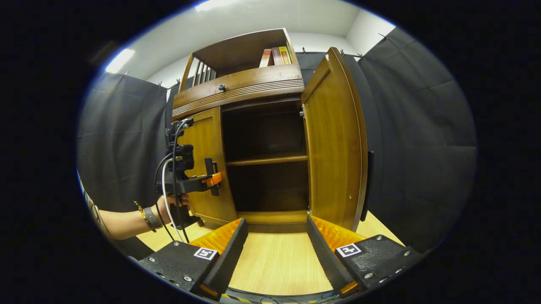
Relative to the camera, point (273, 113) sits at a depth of 664 mm.
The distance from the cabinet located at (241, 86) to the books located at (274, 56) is 365 mm.
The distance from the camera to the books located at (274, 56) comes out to 550 mm.
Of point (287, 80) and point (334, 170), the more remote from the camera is point (287, 80).
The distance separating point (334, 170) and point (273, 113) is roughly 526 mm.
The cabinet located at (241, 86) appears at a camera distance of 440 mm.
